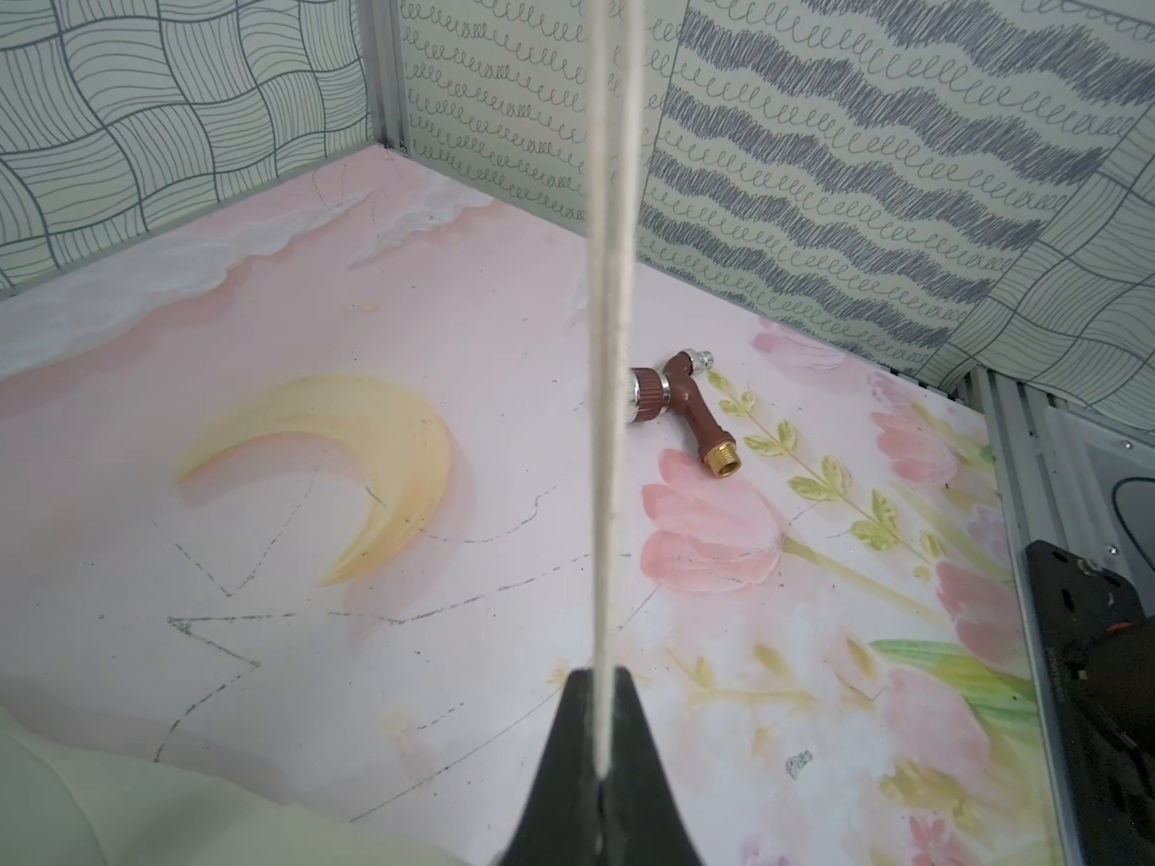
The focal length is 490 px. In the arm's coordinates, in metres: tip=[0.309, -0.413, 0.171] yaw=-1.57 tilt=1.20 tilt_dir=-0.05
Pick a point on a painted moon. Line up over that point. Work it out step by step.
Painted moon: pixel (384, 422)
Spot straight below the gripper: (547, 803)
Error right in the picture ~ -0.125 m
Error up in the picture ~ 0.195 m
Picture right, in the arm's axes = (cos(yaw), sin(yaw)) = (cos(-1.57), sin(-1.57)) = (0.001, -1.000)
Picture up, in the arm's axes = (-sin(yaw), cos(yaw)) = (1.000, 0.001)
Move = error right * picture right + error up * picture up = -0.125 * (0.001, -1.000) + 0.195 * (1.000, 0.001) = (0.195, 0.125) m
Goal = tip + move = (0.309, -0.413) + (0.195, 0.125) = (0.504, -0.288) m
Distance to move = sqrt(0.195**2 + 0.125**2) = 0.232 m
Lined up already (within 0.02 m)? 0.232 >= 0.02, so no
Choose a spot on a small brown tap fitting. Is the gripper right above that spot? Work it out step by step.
Small brown tap fitting: pixel (668, 389)
Spot straight below the gripper: (547, 803)
Error right in the picture ~ 0.072 m
Error up in the picture ~ 0.233 m
Picture right, in the arm's axes = (cos(yaw), sin(yaw)) = (cos(-1.57), sin(-1.57)) = (0.001, -1.000)
Picture up, in the arm's axes = (-sin(yaw), cos(yaw)) = (1.000, 0.001)
Move = error right * picture right + error up * picture up = 0.072 * (0.001, -1.000) + 0.233 * (1.000, 0.001) = (0.233, -0.072) m
Goal = tip + move = (0.309, -0.413) + (0.233, -0.072) = (0.542, -0.485) m
Distance to move = sqrt(0.233**2 + (-0.072)**2) = 0.244 m
Lined up (within 0.02 m)? 0.244 >= 0.02, so no
